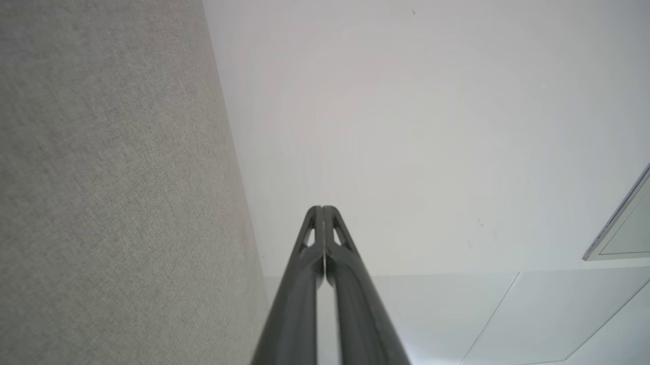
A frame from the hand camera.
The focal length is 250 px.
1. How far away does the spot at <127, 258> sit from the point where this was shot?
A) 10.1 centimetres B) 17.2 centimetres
B
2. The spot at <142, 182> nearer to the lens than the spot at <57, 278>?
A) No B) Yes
A
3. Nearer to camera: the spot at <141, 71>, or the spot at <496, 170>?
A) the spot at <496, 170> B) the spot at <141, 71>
B
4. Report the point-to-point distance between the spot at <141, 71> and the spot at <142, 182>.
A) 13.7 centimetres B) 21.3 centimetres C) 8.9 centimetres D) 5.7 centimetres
C
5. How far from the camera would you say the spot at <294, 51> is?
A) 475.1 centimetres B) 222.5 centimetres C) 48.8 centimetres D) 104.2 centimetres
C
